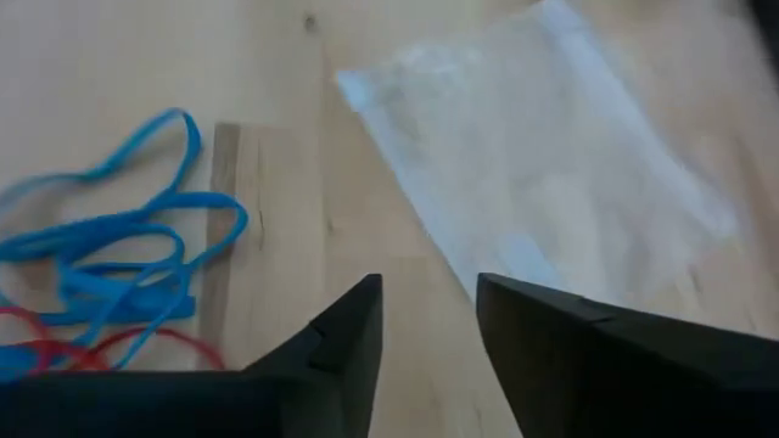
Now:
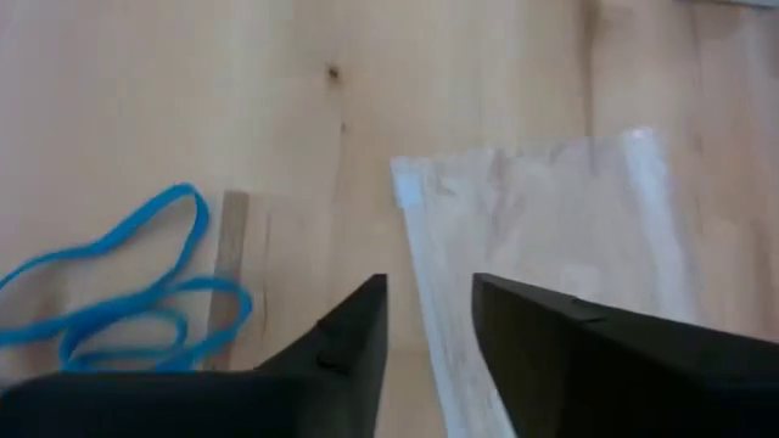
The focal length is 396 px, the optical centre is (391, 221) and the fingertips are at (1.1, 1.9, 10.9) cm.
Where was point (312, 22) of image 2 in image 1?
out of view
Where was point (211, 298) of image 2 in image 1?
[207, 217]
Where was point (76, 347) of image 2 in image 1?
[74, 260]
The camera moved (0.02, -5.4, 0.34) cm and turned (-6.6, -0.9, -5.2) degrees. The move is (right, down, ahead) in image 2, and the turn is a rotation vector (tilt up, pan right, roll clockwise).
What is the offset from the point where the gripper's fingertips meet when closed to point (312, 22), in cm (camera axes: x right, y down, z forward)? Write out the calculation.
Same point in image 1: out of view, so can't triangulate
Depth ≈ 17.6 cm
Right of the camera = (x - centre x) * depth / focal length = (312 - 391) * 17.6 / 396 = -3.5 cm
Down from the camera = (y - centre y) * depth / focal length = (22 - 221) * 17.6 / 396 = -8.8 cm
Offset = (right, down, depth) - fingertips = (-3.5, -8.8, 17.6) - (1.1, 1.9, 10.9) = (-4.6, -10.7, 6.7) cm
Is that point where the fingertips would close? no
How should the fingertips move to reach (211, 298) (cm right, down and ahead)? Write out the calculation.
Same point in image 1: (207, 217)
Lens distortion: small
Without the rotation = (207, 217) rotated by (6.6, 0.9, 5.2) degrees = (216, 155)
Disparity in y = 155 - 298 = -143 px
Pixels from centre = 155 - 221 = -66 px
Depth = (focal length * move down - pixels from centre * move ahead) / disparity = (396 * (-5.4) - (-66) * 0.34) / (-143) = (-2138.4 - (-22.44)) / (-143) = -2115.96 / (-143) = 14.8 cm
Right of the camera = (x - centre x) * depth / focal length = (211 - 391) * 14.8 / 396 = -6.7 cm
Down from the camera = (y - centre y) * depth / focal length = (298 - 221) * 14.8 / 396 = 2.9 cm
Offset = (right, down, depth) - fingertips = (-6.7, 2.9, 14.8) - (1.1, 1.9, 10.9) = (-7.8, 1.0, 3.9) cm
Is that point where the fingertips would close? no
